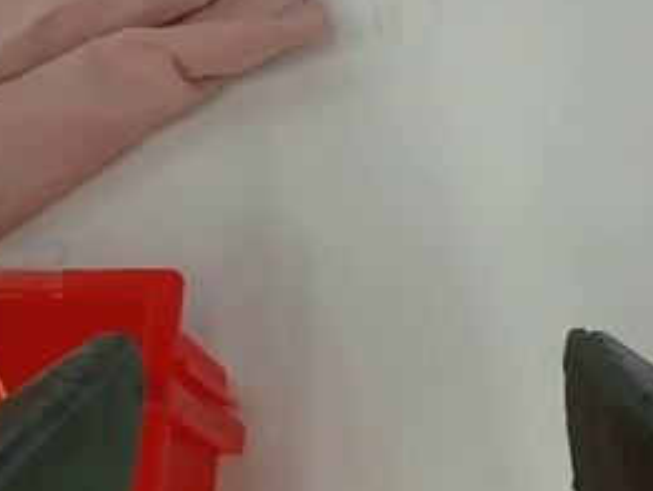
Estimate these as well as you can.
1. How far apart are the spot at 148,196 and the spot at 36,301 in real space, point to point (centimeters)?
10.0 cm
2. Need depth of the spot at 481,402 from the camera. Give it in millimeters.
It's 354 mm away.
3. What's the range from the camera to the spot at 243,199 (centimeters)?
Close to 40.2 cm.
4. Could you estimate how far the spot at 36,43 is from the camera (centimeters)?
The depth is 41.6 cm.
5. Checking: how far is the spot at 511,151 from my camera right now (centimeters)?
About 38.5 cm from the camera.
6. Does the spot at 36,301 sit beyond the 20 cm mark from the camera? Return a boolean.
True
